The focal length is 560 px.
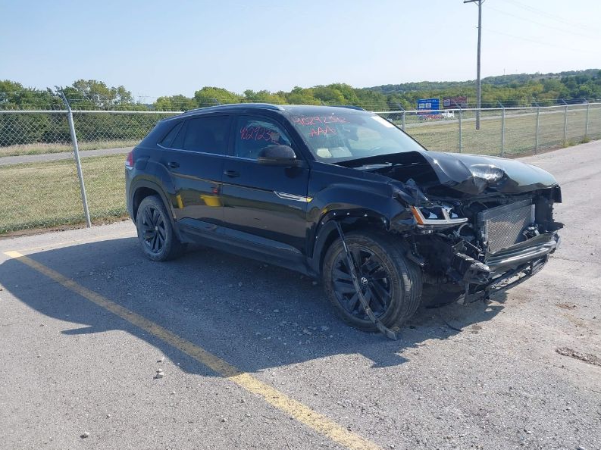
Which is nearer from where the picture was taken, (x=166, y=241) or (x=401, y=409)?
(x=401, y=409)

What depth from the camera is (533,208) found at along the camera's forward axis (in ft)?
17.0

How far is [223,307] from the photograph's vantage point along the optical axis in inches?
209

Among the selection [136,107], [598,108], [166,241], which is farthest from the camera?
[598,108]

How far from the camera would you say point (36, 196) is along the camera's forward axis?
13.3m

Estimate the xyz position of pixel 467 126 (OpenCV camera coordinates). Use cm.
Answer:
(1076, -630, 3606)

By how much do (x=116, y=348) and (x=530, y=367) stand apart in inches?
124

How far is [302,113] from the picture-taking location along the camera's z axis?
18.3ft

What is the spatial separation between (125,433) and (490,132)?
97.3 ft

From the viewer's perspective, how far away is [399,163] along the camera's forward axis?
15.8 feet

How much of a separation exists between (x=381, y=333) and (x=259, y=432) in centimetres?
161

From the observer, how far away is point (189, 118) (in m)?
6.53

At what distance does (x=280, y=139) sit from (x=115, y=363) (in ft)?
8.07

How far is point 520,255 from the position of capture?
470 centimetres

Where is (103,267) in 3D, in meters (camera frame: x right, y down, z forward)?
(-2.38, 0.51, 6.83)

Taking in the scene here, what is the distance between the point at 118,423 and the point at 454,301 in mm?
2683

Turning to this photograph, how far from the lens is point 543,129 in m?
30.2

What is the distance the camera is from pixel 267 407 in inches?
140

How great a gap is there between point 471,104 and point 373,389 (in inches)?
1822

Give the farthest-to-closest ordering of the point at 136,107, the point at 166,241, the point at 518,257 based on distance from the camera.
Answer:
the point at 136,107 > the point at 166,241 > the point at 518,257

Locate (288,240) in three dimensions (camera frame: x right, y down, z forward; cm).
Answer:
(-11, 14, 514)

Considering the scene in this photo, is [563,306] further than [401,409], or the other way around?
[563,306]
